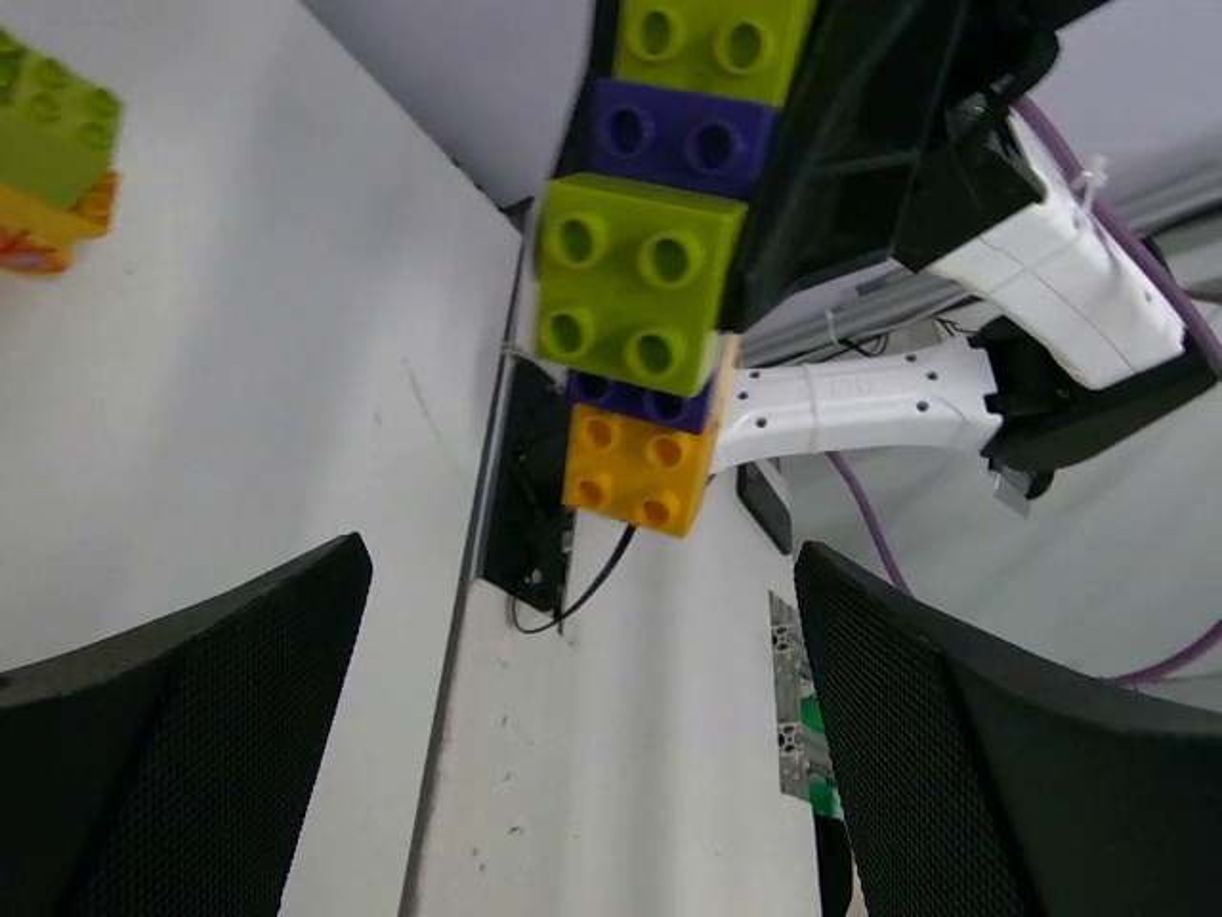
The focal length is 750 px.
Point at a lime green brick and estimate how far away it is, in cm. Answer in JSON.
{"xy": [634, 253], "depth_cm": 12.7}
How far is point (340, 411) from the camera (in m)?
0.448
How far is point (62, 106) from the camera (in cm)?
25.9
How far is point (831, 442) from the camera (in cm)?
48.5
